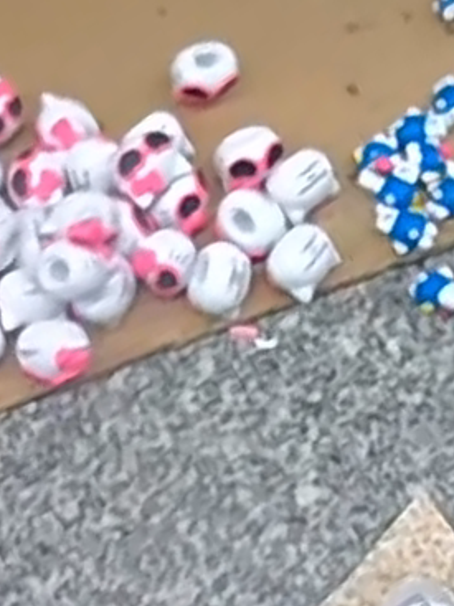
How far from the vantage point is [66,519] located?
1.180ft

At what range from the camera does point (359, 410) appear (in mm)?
384

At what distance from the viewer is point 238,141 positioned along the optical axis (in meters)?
0.404

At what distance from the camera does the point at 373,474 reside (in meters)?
0.373

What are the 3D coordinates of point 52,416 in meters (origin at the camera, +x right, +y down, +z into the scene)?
(-0.064, 0.042, 0.377)

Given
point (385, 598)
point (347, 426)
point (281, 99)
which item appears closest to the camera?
point (385, 598)

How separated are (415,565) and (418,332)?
9.2cm

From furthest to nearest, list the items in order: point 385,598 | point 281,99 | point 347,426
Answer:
1. point 281,99
2. point 347,426
3. point 385,598

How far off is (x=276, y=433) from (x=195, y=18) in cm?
18.6

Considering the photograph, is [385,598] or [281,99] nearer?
[385,598]

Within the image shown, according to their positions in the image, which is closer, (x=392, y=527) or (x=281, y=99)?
(x=392, y=527)

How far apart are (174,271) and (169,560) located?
0.102 meters

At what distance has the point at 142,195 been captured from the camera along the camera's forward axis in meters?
0.383

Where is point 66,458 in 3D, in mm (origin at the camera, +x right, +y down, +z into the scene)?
(-58, 56, 370)

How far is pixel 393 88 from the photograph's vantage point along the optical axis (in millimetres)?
444

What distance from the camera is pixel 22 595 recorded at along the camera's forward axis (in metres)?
0.347

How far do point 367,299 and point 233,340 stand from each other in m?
0.055

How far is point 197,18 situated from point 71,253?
5.79 inches

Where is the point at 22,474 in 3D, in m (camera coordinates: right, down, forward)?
(-0.073, 0.062, 0.366)

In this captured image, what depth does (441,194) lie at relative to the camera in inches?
16.11

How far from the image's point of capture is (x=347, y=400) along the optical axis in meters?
0.385

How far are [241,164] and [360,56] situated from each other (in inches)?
3.44
